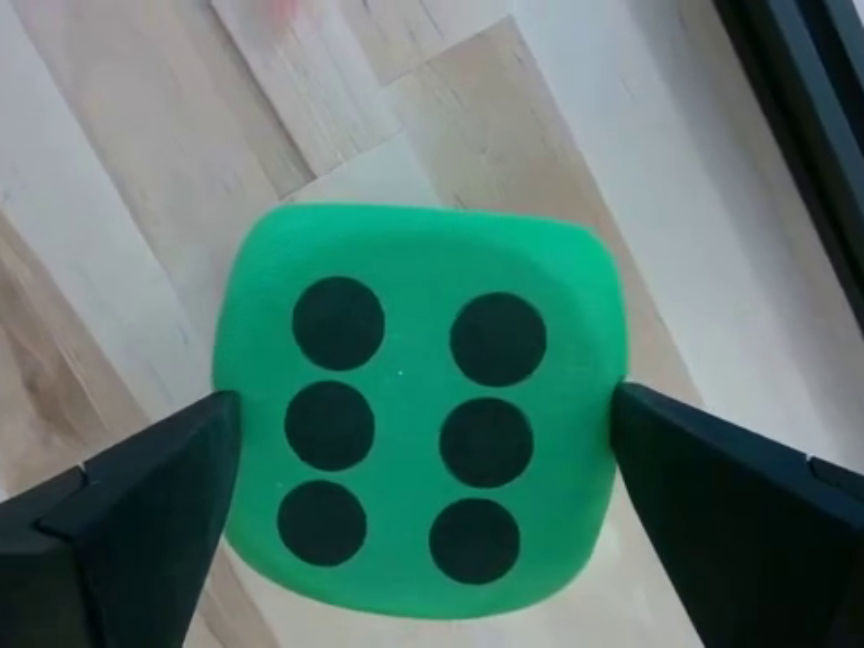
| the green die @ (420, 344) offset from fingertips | left: 0.2 in, up: 0.6 in and forward: 0.0 in |
